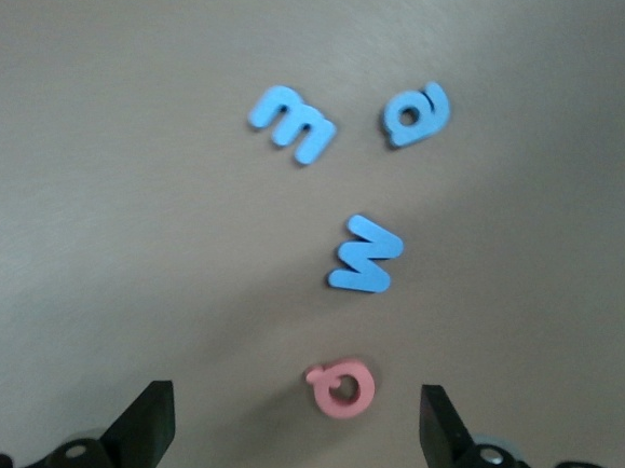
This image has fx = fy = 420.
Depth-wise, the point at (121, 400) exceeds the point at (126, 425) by 3.9 inches.
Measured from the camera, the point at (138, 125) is 7.9 inches away.
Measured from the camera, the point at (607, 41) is 8.5 inches away.
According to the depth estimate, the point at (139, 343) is 8.4 inches from the camera.
